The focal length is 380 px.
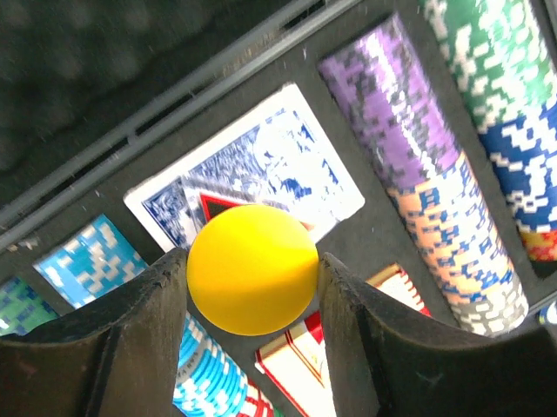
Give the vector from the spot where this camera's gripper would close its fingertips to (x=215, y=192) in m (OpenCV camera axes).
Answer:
(-0.017, -0.026, 0.014)

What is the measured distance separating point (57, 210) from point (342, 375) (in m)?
0.137

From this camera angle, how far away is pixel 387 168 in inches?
6.81

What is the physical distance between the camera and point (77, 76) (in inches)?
5.69

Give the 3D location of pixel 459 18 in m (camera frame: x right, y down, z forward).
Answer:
(0.074, -0.078, 0.157)

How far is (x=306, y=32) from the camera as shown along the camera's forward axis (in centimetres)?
15.8

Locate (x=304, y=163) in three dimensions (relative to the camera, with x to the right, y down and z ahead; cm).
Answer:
(1.1, -2.0, 16.8)

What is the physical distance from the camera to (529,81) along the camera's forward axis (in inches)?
6.47

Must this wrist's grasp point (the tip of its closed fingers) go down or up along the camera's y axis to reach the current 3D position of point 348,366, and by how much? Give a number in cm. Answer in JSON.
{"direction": "down", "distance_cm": 2.1}

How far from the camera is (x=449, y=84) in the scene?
0.175 meters

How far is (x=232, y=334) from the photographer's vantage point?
196mm

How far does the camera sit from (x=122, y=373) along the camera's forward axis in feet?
0.232

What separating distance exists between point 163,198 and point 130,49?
0.062m

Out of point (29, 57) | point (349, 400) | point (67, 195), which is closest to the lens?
point (349, 400)

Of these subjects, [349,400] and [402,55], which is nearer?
[349,400]

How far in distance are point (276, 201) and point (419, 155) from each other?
6.5 cm

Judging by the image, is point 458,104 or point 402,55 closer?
point 402,55

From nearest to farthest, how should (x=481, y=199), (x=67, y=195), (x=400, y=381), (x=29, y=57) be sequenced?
1. (x=400, y=381)
2. (x=29, y=57)
3. (x=67, y=195)
4. (x=481, y=199)

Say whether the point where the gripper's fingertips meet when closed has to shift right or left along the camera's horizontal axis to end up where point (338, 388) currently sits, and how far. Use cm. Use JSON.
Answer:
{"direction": "right", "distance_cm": 2.7}

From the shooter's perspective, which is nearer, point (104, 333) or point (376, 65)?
point (104, 333)

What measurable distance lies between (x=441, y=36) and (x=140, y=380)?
0.566 feet

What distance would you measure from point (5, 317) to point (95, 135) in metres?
0.092

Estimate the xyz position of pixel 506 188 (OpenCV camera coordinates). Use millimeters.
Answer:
(116, -10, 197)

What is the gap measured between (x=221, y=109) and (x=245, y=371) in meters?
0.139

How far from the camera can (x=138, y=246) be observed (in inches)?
6.81

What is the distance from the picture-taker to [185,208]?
0.164 metres

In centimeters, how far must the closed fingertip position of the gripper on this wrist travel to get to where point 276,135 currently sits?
5.3
